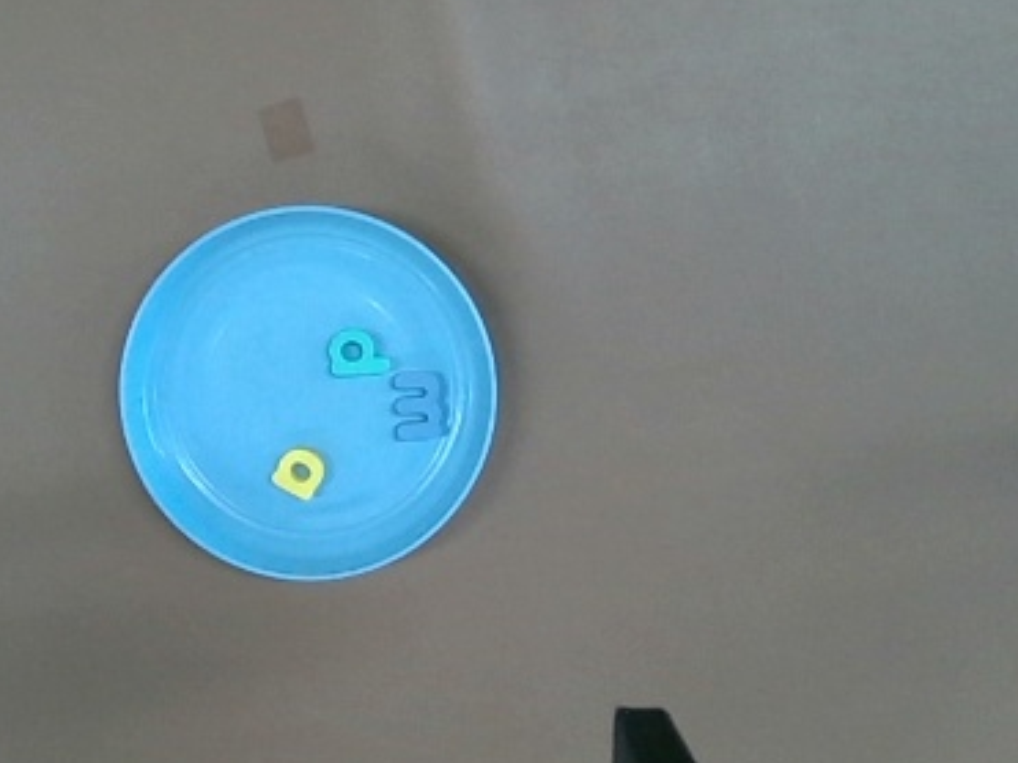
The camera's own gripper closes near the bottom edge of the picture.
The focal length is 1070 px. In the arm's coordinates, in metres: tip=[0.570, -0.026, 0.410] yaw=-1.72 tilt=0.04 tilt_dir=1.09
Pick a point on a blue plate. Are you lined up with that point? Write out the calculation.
Blue plate: pixel (311, 366)
Spot straight below the gripper: (378, 386)
Gap right in the picture ≈ -0.036 m
Gap up in the picture ≈ 0.012 m
Picture right, in the arm's axes = (cos(yaw), sin(yaw)) = (cos(-1.72), sin(-1.72)) = (-0.149, -0.989)
Picture up, in the arm's axes = (-sin(yaw), cos(yaw)) = (0.989, -0.149)
Move = gap right × picture right + gap up × picture up = -0.036 × (-0.149, -0.989) + 0.012 × (0.989, -0.149) = (0.017, 0.034) m
Target = tip + move = (0.570, -0.026) + (0.017, 0.034) = (0.587, 0.008) m
Length of the move = √(0.017² + 0.034²) = 0.038 m
Lined up (within 0.02 m)? 0.038 ≥ 0.02, so no
